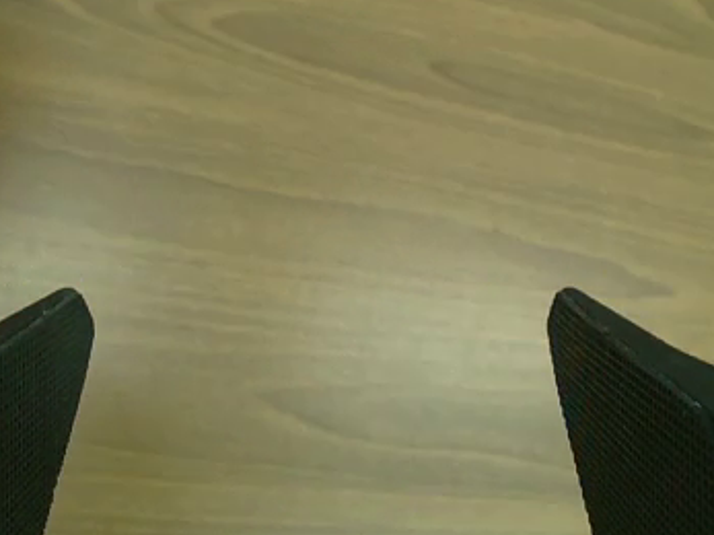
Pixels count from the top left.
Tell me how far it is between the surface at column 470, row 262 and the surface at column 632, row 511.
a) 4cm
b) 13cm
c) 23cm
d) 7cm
c) 23cm
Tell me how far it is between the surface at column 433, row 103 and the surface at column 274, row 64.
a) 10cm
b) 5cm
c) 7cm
c) 7cm
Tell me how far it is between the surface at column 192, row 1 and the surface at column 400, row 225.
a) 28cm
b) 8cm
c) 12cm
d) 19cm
c) 12cm
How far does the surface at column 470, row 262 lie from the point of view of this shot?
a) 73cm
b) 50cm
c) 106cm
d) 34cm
d) 34cm
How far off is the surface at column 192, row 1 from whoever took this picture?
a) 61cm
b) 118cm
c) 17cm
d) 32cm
d) 32cm
